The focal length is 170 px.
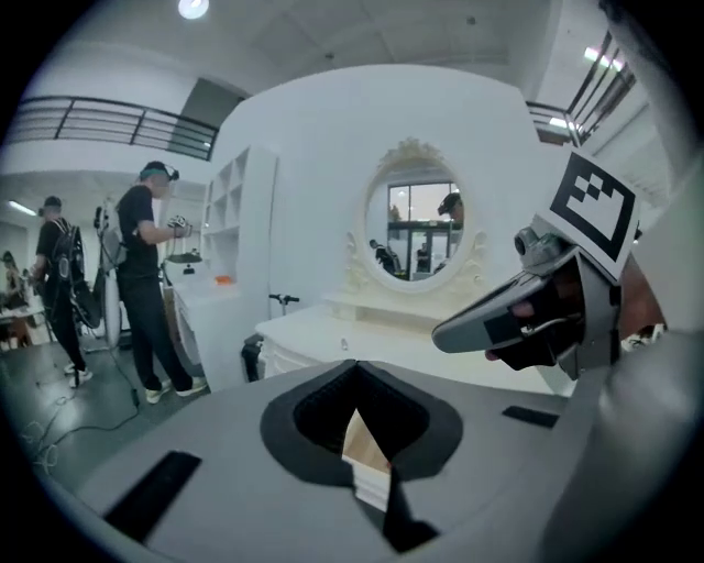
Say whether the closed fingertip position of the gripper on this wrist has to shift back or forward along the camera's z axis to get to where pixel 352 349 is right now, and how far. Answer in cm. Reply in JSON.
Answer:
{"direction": "forward", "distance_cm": 39.1}

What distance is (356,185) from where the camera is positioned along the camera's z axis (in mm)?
796

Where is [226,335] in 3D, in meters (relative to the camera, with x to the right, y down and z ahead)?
(-0.883, 0.355, 0.924)

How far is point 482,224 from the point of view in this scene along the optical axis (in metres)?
0.560

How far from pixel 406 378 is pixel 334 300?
2.218ft

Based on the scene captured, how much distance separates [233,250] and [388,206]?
128.9 centimetres

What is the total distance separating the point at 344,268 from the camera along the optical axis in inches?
34.45

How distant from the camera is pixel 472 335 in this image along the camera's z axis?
106mm

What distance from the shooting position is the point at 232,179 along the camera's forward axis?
0.976 m

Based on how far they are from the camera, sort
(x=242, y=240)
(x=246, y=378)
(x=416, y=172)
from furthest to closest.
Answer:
1. (x=242, y=240)
2. (x=246, y=378)
3. (x=416, y=172)

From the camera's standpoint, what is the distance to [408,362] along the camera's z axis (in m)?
0.438

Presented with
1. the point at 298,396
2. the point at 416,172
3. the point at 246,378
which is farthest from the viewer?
the point at 246,378

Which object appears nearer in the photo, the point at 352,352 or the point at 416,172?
the point at 352,352

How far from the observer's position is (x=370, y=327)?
0.676 m

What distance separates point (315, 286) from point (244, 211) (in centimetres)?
71.2

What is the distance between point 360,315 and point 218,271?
1.484m

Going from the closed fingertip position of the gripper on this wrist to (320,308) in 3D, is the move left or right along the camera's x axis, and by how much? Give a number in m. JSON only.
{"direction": "left", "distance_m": 0.205}

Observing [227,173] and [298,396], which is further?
[227,173]

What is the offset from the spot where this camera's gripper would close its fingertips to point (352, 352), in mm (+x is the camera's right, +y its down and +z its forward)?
(-21, 157, 373)

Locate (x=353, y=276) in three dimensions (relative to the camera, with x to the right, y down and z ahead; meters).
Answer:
(-0.015, -0.035, 0.815)

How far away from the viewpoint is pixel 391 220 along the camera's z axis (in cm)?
74.2

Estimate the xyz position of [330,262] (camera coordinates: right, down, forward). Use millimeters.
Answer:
(-146, -120, 914)

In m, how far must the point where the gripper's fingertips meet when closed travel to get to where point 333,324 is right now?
0.593

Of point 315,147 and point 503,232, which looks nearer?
point 503,232

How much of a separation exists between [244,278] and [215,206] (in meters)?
0.864

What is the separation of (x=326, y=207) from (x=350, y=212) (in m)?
0.171

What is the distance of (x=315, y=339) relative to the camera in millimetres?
552
